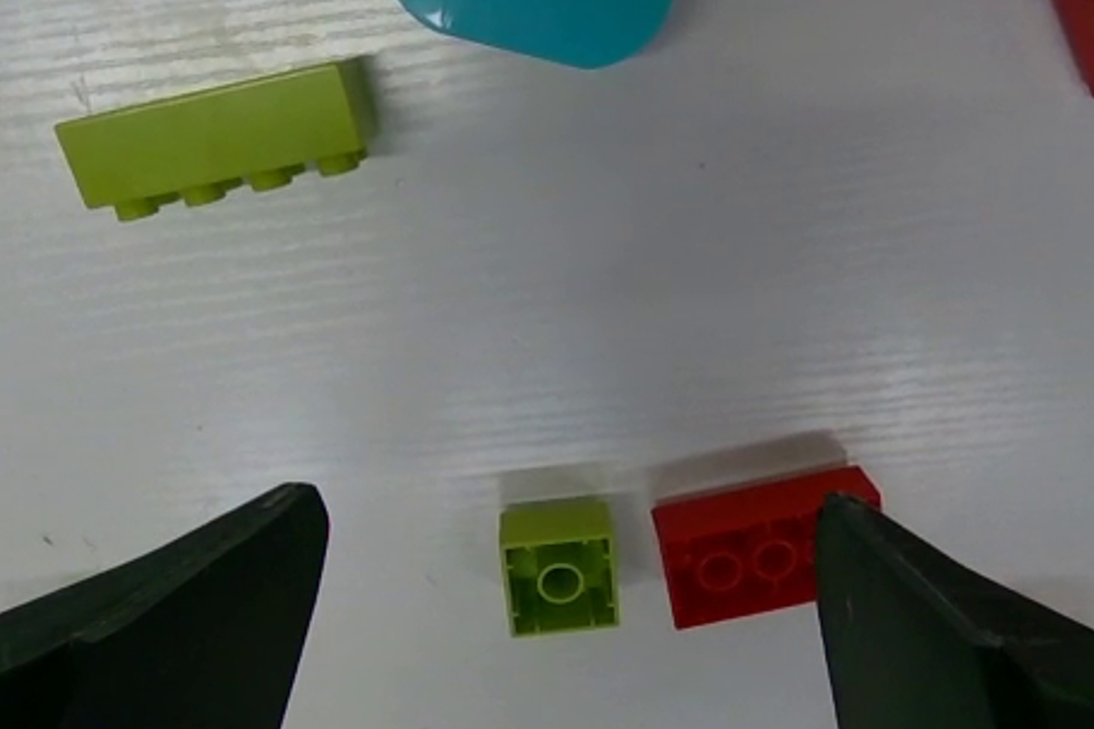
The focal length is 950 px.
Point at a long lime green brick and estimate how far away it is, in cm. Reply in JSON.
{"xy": [255, 133], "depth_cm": 20.6}
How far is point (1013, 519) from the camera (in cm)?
29.7
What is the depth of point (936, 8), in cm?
23.7
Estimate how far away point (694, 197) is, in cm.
25.0
